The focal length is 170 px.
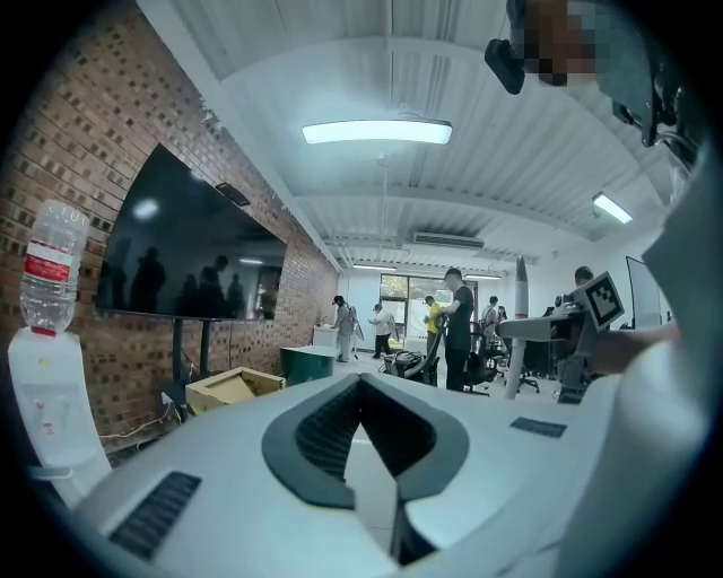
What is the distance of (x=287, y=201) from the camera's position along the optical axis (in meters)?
2.20

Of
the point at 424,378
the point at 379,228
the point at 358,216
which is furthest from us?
the point at 379,228

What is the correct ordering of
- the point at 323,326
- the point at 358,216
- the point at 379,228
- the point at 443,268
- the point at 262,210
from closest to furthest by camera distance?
the point at 262,210, the point at 358,216, the point at 379,228, the point at 323,326, the point at 443,268

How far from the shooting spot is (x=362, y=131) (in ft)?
3.65

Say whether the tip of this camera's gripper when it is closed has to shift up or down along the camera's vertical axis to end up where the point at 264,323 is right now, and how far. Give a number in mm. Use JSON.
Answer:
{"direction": "down", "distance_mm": 397}

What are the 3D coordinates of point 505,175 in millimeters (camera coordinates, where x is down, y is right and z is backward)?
(-1525, 1899, -1634)

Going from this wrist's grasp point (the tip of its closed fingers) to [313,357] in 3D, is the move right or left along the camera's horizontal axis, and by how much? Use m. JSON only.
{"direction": "left", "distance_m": 0.623}

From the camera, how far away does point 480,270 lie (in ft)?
15.90

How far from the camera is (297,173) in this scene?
6.937 ft

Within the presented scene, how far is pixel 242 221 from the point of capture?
1.01m

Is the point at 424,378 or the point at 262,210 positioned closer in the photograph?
the point at 424,378

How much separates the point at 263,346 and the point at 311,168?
8.210 ft

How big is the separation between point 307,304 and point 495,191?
151.80 inches

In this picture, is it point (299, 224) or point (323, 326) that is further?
point (323, 326)

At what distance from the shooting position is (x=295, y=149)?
5.553ft

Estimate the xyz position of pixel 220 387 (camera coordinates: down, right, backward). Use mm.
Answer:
(486, -700, -620)

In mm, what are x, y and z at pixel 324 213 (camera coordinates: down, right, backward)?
(-1480, -765, -3147)

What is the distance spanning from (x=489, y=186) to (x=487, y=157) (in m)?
0.56

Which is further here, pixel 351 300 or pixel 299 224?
pixel 351 300

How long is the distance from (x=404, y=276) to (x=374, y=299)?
1.27 m

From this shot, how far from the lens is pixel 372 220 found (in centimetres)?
328.5

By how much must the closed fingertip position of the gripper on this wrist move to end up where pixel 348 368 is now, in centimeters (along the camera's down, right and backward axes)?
(176.5, -35.4, -355.3)

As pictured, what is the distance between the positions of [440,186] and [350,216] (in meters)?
1.72

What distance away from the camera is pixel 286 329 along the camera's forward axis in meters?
2.59

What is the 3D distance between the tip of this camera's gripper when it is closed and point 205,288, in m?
1.16

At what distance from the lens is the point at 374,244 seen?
3.93 meters

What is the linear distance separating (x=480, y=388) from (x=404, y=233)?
3539 mm
